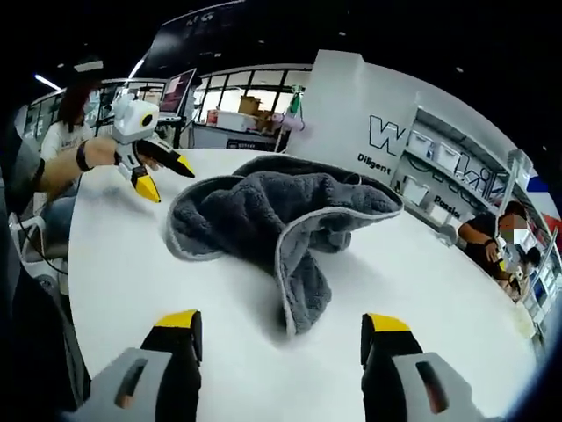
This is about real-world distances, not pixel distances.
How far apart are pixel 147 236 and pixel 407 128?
2491 millimetres

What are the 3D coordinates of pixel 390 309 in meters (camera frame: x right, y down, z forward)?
(0.149, 0.115, 0.205)

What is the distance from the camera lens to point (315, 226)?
0.199 m

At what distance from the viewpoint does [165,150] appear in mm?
269

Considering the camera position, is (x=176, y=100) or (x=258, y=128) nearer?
(x=176, y=100)

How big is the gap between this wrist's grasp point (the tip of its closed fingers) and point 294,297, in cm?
2.2

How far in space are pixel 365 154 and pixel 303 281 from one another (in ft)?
9.615

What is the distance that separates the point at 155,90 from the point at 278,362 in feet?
22.602

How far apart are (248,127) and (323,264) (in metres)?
2.548

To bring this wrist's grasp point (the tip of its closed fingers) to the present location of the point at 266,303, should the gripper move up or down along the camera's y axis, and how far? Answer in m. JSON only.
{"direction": "down", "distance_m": 0.022}

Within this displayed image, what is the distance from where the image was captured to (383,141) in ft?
7.665

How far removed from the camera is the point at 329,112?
2.504m

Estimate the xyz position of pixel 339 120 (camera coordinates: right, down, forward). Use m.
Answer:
(0.911, -1.696, 2.496)

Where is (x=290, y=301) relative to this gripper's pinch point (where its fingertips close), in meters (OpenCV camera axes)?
(-0.005, 0.005, 0.013)

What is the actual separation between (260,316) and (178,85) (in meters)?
0.996

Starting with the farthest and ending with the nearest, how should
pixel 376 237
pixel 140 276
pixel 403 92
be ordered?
pixel 403 92, pixel 376 237, pixel 140 276

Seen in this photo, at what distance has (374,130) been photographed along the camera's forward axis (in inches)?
92.08

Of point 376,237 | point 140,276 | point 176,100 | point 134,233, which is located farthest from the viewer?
point 176,100

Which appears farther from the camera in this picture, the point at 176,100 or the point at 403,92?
the point at 403,92

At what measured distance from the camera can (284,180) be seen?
21.7 cm

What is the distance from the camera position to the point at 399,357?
0.168 feet

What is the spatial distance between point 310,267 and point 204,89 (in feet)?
21.371

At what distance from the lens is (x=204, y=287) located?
168 millimetres

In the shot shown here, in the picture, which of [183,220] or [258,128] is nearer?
[183,220]

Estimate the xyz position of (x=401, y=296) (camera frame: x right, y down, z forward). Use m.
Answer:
(0.190, 0.112, 0.235)

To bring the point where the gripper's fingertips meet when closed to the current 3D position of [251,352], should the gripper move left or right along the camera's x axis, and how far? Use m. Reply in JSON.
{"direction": "left", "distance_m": 0.036}

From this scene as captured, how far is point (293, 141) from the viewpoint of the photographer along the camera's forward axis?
2904 mm
